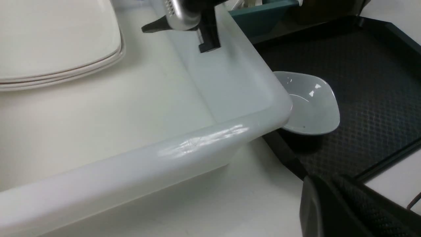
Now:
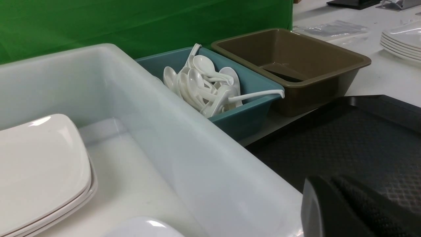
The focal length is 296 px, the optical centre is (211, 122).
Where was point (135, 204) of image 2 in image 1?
[154, 72]
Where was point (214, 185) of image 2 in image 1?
[225, 71]
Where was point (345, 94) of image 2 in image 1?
[358, 14]
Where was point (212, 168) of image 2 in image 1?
[226, 57]
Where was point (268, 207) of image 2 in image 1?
[262, 94]
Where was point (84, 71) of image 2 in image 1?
out of view
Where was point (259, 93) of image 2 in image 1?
out of view
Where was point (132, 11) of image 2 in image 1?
out of view
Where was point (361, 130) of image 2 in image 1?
[358, 51]
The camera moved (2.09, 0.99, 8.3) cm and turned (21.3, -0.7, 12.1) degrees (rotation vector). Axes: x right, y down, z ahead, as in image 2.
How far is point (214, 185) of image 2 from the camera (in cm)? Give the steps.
Same point in image 1: (225, 71)
Lens distortion: small
Corrected for the turn = (225, 71) rotated by (-21.3, 0.7, -12.1) degrees = (229, 179)
Parallax in x = 229 - 214 = 15 px
Pixels from centre = 229 - 211 = 18 px
Depth = (focal length · move right - pixels from centre · move ahead) / parallax = (296 · 2.09 - 18 · 8.3) / 15 = (618.64 - 149.4) / 15 = 469.24 / 15 = 31.3 cm
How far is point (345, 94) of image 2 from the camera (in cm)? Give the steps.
Same point in image 1: (358, 14)
Lens distortion: small
Corrected for the turn = (358, 14) rotated by (-21.3, 0.7, -12.1) degrees = (338, 101)
Parallax in x = 338 - 345 = -7 px, too small to triangulate
Depth ≈ 68.0 cm
